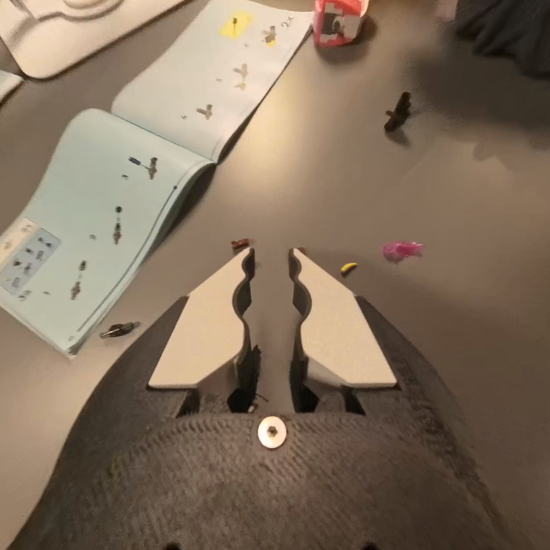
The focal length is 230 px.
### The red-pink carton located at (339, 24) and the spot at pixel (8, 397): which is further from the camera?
That's the red-pink carton located at (339, 24).

